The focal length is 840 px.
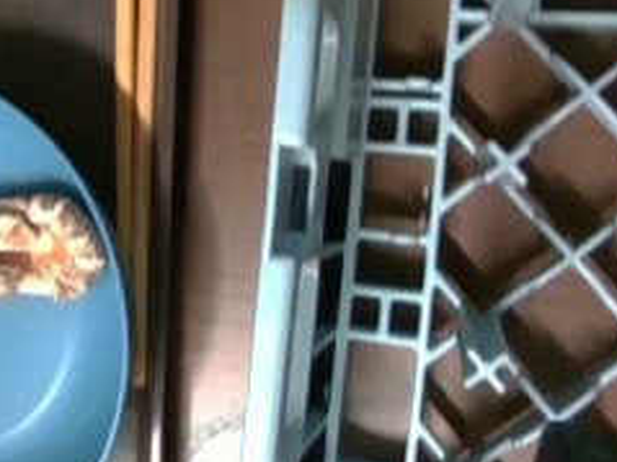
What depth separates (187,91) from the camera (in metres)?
0.328

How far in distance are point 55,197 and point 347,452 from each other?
147 mm

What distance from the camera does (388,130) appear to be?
0.311m

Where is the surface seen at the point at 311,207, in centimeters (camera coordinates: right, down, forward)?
(0.0, -0.7, 24.6)

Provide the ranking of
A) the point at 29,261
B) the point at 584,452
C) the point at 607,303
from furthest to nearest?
the point at 29,261 > the point at 607,303 > the point at 584,452

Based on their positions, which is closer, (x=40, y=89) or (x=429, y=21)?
(x=429, y=21)

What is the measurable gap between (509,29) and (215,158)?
115mm

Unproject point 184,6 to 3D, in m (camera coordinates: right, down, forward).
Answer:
(-0.049, -0.089, 0.326)

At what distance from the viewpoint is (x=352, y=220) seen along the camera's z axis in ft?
1.003

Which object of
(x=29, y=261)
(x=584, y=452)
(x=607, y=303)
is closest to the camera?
(x=584, y=452)

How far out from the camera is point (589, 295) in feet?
1.017

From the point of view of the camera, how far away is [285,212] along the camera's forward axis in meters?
0.239

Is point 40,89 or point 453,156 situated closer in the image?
point 453,156

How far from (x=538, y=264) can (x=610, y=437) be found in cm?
6.4

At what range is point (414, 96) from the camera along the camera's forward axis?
0.300 metres

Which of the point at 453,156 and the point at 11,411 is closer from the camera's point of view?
the point at 453,156

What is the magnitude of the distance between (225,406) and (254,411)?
0.357 ft

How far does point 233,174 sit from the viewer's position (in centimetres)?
32.7

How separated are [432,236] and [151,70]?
0.402ft

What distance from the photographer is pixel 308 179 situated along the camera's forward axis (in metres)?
0.243

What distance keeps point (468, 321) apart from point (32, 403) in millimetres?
179

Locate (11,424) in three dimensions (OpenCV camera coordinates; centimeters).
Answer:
(-12.6, 8.3, 34.3)

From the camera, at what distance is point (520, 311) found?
1.032 feet
